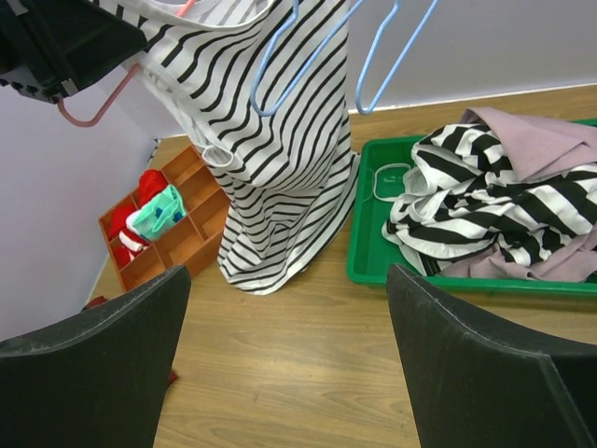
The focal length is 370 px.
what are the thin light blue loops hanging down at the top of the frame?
They look like parts of light blue clothes hangers.
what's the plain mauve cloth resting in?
It's in the green tray, bundled with a black-and-white patterned cloth.
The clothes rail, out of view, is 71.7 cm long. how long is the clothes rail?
71.7 cm
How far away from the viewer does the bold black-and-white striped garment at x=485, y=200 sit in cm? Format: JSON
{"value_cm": 46.3}
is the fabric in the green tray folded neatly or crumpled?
crumpled
